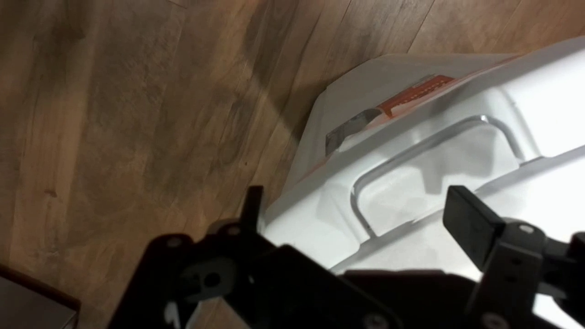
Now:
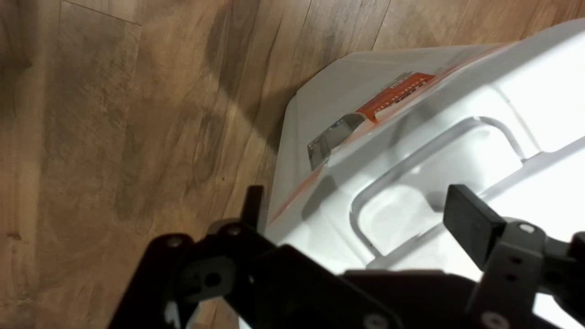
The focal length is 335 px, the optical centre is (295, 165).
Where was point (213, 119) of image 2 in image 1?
[243, 104]
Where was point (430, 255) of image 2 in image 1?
[422, 240]
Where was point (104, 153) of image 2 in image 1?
[139, 126]
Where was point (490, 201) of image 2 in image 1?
[487, 199]
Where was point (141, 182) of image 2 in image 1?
[170, 157]
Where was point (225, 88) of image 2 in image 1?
[257, 77]
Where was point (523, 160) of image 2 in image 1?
[521, 163]
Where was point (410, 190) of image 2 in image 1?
[409, 176]
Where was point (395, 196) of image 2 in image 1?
[395, 181]
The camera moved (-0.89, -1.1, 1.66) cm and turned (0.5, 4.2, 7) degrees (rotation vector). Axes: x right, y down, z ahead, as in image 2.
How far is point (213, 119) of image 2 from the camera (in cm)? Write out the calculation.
Match in image 1: (243, 104)
Lens distortion: small
Corrected for the turn = (243, 104) rotated by (-0.5, -4.2, -7) degrees = (211, 115)
Shift in y = 115 − 119 = -4 px, too small to triangulate
Depth by eye ≈ 73.0 cm
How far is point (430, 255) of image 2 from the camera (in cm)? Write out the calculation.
Match in image 1: (422, 240)
Lens distortion: small
Corrected for the turn = (422, 240) rotated by (-0.5, -4.2, -7) degrees = (403, 227)
Shift in y = 227 − 255 = -28 px
Pixels from centre = 227 − 165 = 62 px
Depth = (focal length × move down − pixels from centre × move ahead) / shift = (335 × (-1.1) − 62 × 1.66) / (-28) = (-368.5 − 102.92) / (-28) = -471.42 / (-28) = 16.8 cm
